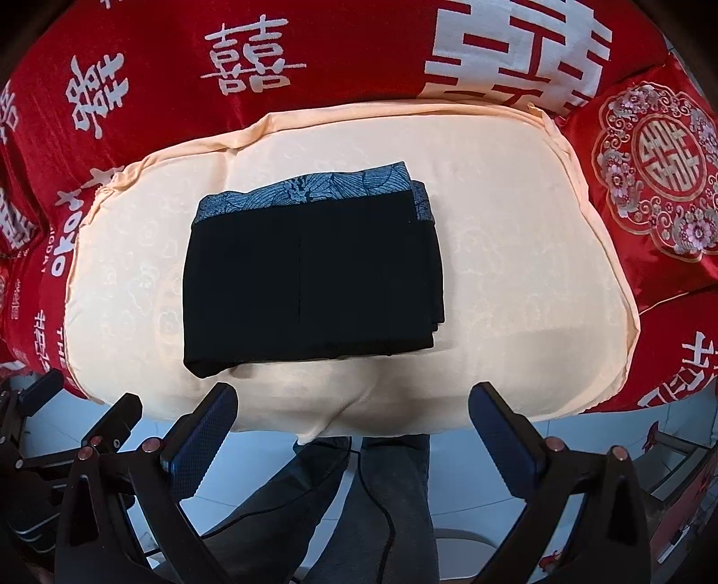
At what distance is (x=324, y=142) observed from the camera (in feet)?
1.20

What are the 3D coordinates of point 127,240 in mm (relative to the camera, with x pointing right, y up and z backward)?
(-406, 115, -370)

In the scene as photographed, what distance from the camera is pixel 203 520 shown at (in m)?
0.79

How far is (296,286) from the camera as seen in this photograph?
253 millimetres

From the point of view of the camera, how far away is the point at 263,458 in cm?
79.6

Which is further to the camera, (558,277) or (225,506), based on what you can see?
(225,506)

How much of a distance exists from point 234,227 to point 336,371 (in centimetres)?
19.2

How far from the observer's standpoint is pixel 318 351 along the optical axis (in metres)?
0.25

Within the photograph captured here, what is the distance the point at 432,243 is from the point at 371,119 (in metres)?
0.25

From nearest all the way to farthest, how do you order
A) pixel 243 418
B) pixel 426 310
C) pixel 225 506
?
pixel 426 310, pixel 243 418, pixel 225 506

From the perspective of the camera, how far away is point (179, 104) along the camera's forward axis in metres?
0.30

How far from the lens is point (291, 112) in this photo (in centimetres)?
36.9

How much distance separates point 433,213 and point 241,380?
32.4 centimetres

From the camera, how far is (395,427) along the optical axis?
1.052ft

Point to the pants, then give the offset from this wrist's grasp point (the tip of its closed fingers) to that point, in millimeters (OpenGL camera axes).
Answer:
(309,273), offset (-41, 64, -123)

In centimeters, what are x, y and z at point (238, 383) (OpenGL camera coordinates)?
(-14.7, -10.2, -32.7)

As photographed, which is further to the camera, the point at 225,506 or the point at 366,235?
the point at 225,506

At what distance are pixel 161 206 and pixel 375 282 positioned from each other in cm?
40.7

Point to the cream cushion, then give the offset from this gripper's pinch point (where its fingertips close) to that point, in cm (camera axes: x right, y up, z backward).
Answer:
[516,270], offset (20.5, 7.9, -17.8)
